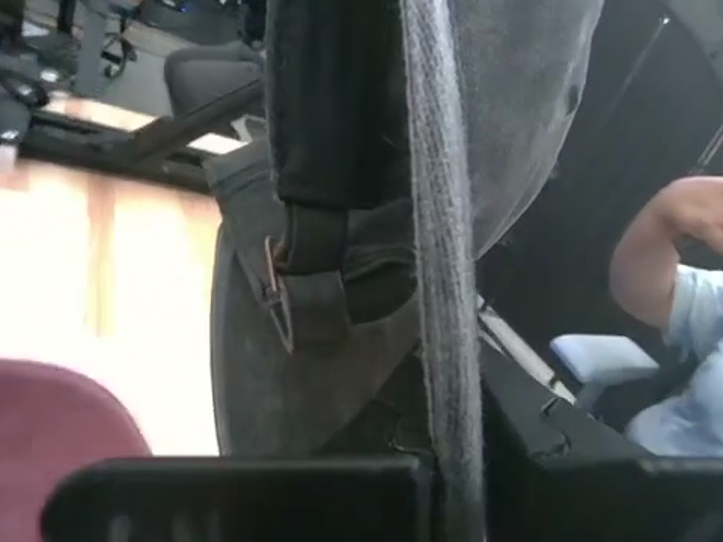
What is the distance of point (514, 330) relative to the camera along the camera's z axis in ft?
7.848

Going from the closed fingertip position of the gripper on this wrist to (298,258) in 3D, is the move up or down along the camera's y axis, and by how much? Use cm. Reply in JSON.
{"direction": "up", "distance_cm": 2.3}

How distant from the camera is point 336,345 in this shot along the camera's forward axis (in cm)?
12.6

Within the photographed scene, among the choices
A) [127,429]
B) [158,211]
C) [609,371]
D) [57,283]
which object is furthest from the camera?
[609,371]

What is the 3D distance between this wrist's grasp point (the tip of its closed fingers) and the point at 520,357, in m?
2.358

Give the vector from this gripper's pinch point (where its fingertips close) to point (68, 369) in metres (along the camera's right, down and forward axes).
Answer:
(-0.172, 0.031, 0.159)

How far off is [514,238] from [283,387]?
242.5 cm

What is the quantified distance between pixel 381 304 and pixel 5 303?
269mm

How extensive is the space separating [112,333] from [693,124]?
6.462 feet

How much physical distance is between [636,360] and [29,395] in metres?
0.904

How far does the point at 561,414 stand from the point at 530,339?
7.834 feet

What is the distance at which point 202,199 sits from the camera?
0.497 metres

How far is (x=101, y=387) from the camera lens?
26.7 centimetres

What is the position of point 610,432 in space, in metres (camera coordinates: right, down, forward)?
(0.033, 0.022, 0.062)

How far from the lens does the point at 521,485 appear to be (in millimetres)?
61

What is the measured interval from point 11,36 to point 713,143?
191.0cm

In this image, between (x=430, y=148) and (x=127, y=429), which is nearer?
(x=430, y=148)

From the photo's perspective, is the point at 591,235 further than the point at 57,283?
Yes

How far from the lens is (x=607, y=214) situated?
6.355ft

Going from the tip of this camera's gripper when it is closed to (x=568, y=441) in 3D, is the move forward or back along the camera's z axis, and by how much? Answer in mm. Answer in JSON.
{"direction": "back", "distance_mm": 49}

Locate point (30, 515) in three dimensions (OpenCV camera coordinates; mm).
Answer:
(-132, 98, 206)

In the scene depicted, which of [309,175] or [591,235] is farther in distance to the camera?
[591,235]

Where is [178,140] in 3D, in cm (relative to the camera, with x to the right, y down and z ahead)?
(-17.0, -12.2, 47.6)

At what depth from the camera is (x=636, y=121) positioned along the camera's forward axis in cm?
184.1

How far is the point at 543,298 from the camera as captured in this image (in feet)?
7.338

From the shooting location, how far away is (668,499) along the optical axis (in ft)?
0.111

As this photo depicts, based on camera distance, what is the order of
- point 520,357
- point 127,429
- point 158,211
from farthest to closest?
point 520,357 > point 158,211 > point 127,429
